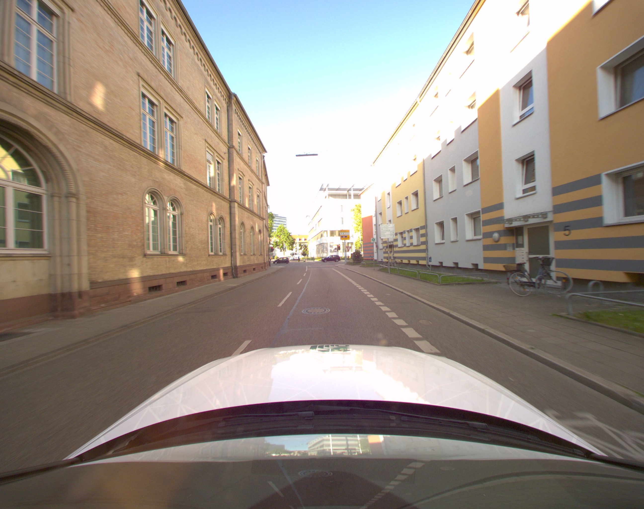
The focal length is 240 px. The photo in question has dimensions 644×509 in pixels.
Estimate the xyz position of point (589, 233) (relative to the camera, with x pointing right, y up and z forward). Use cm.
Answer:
(729, 53, 668)

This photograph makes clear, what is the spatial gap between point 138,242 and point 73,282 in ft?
8.87

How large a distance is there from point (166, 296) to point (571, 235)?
47.7ft

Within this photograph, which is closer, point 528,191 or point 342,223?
point 528,191

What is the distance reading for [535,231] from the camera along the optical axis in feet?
29.1

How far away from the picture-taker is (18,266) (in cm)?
587

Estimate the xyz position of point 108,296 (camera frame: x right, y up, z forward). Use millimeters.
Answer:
(-6999, -1381, 7725)

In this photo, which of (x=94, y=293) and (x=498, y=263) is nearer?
(x=94, y=293)

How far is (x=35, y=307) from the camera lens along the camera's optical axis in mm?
6222

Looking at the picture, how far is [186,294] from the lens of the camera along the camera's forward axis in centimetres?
1079

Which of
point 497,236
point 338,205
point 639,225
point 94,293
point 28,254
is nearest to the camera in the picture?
point 639,225

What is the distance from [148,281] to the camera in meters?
9.53

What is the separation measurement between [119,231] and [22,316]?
10.8ft

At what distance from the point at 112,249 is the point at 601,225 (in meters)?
14.5

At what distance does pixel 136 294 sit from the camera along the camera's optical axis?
29.2ft

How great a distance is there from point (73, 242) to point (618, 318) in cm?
1281

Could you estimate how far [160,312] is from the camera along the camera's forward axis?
7.35m

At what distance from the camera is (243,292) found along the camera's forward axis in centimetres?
1129

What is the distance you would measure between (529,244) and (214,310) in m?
11.5

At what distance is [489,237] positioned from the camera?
34.7 ft

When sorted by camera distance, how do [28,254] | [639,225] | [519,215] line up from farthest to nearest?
1. [519,215]
2. [28,254]
3. [639,225]

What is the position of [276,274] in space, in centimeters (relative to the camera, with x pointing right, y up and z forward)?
(-493, -206, 2386)

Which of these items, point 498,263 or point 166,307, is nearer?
point 166,307
